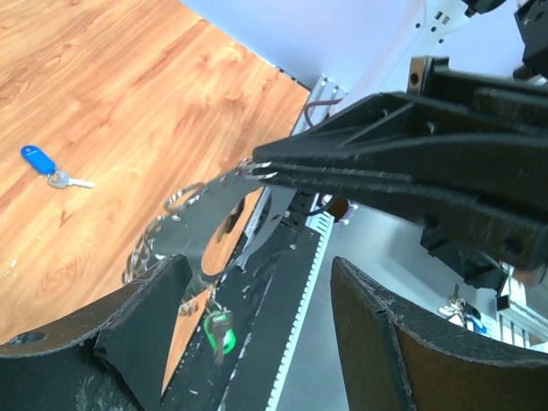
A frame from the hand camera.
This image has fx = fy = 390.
Operator: Which way should the camera pan to push the blue tag at pixel (34, 155) further from the centre of the view, left or right?
Robot: right
Operator: To set a cup down as far from the silver key at pixel (60, 180) as possible, which side of the image should it go on, left or right?
Robot: right
